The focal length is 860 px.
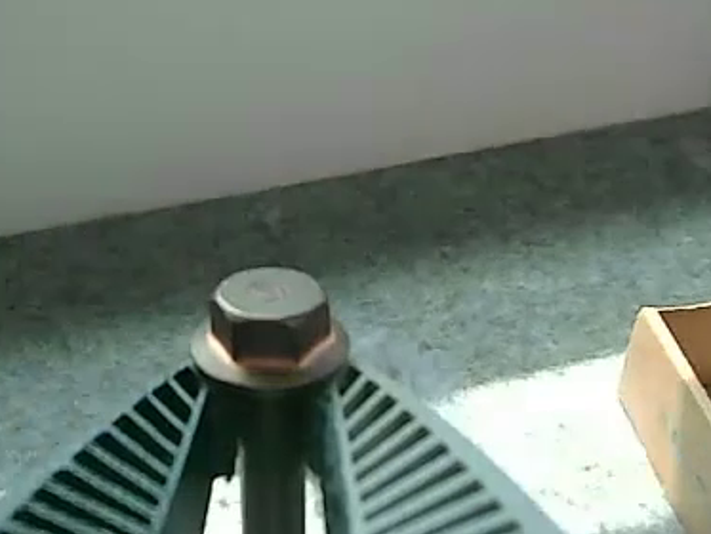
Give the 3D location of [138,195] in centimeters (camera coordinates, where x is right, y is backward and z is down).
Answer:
(-12.4, -48.3, -4.1)

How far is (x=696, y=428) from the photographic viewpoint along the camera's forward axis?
321 mm

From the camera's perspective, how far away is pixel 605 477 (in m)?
0.355

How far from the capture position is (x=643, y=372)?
360mm

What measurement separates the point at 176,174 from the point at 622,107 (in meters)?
0.291

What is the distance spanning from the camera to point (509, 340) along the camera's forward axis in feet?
1.366

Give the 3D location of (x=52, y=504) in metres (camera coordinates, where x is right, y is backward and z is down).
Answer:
(-0.034, -0.095, 0.027)

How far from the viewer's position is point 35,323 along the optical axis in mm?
429

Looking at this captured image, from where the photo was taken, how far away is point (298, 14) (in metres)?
0.452

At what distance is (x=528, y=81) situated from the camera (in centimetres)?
53.1

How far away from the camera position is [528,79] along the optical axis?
53.0 centimetres

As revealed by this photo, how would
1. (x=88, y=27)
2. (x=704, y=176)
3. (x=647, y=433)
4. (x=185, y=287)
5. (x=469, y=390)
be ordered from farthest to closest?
1. (x=704, y=176)
2. (x=185, y=287)
3. (x=88, y=27)
4. (x=469, y=390)
5. (x=647, y=433)

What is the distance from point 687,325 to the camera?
36.6cm

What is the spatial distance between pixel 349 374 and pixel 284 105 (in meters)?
0.379

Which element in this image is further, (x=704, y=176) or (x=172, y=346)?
(x=704, y=176)

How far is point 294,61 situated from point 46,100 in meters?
0.134

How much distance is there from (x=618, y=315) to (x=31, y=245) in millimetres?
317

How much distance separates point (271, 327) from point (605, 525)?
26.3cm

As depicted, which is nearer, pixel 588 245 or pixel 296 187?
pixel 588 245

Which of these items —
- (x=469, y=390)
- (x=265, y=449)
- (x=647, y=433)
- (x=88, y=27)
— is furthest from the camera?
(x=88, y=27)

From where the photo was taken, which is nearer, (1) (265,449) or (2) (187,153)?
(1) (265,449)

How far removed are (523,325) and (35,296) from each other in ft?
0.824

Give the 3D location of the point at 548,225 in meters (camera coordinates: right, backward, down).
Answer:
(0.106, -0.486, -0.023)
